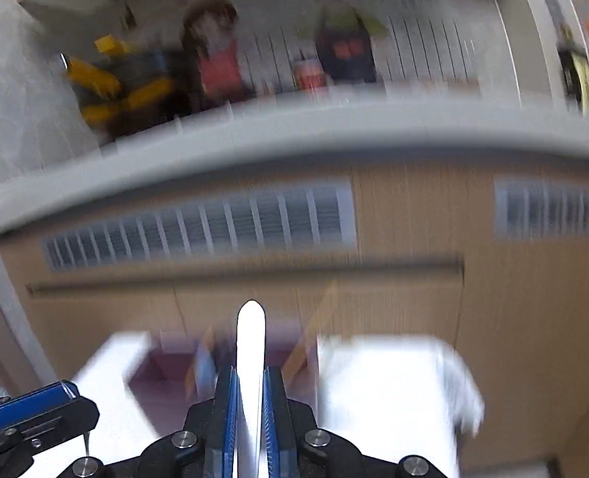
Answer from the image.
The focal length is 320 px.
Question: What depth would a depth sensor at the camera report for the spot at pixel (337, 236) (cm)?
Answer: 41.3 cm

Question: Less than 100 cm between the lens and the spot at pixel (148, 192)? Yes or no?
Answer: Yes

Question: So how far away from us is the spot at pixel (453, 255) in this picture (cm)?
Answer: 39.2 cm

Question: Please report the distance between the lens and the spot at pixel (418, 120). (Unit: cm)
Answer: 32.9 cm

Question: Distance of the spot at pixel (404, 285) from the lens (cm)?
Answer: 41.8 cm

